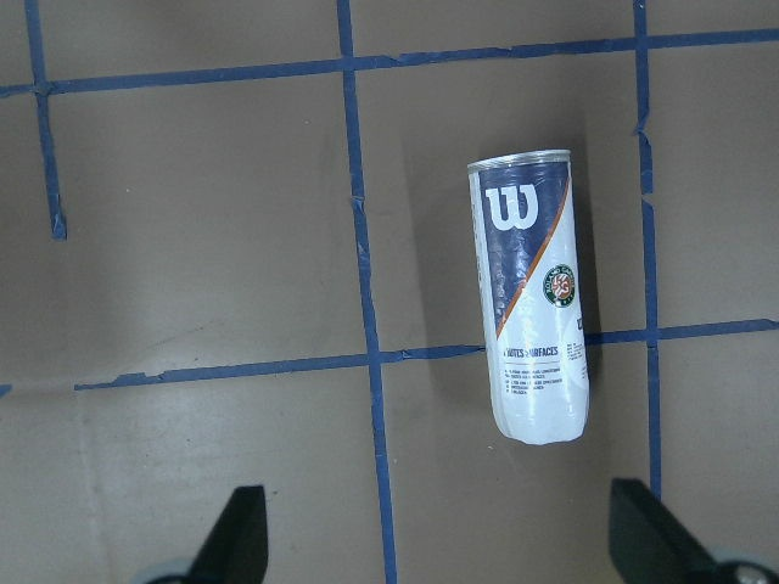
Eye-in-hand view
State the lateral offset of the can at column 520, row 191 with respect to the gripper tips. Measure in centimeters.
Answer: 7.7 centimeters to the right
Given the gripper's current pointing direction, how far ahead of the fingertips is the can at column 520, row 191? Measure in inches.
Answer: 9.7 inches
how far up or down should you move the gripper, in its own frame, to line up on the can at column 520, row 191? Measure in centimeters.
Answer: 10.7 centimeters up
